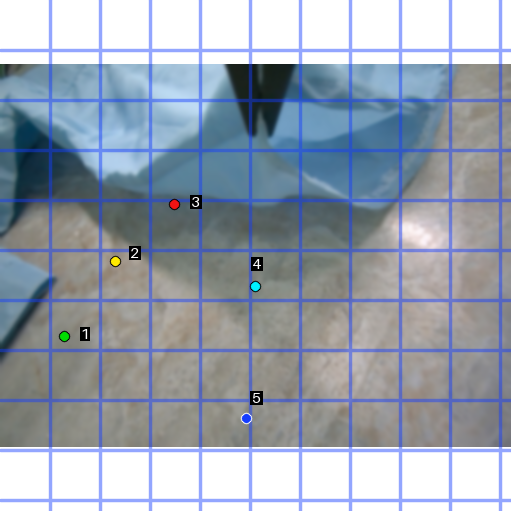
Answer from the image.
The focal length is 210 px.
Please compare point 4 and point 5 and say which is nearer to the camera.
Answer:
Point 5.
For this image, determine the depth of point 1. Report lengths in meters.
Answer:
Around 0.174 m.
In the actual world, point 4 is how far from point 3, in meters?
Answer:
Around 0.114 m.
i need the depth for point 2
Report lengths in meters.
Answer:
Around 0.193 m.
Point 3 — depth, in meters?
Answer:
Around 0.203 m.
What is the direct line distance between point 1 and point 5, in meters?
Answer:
Around 0.156 m.
